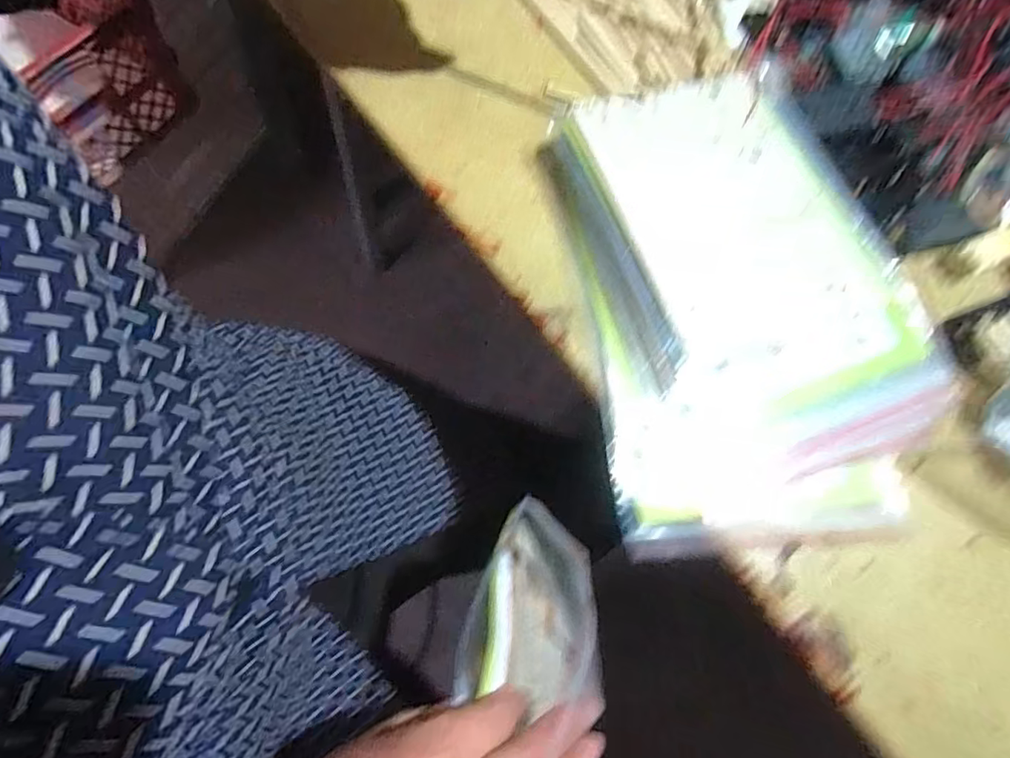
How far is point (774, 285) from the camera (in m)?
0.299
